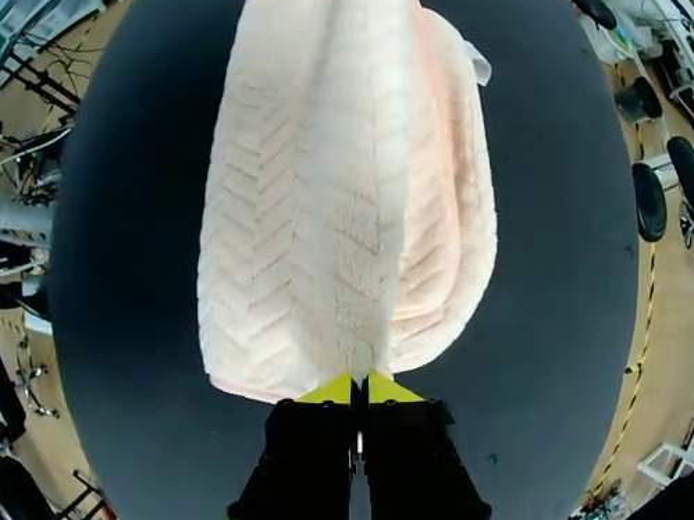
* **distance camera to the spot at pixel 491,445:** 20.2 centimeters.
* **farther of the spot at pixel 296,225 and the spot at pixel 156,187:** The spot at pixel 156,187.
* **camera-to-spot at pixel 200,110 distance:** 21.7 centimeters.
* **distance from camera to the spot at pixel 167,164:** 21.5 centimeters.
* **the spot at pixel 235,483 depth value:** 19.9 centimeters.
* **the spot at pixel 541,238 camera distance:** 21.0 centimeters.
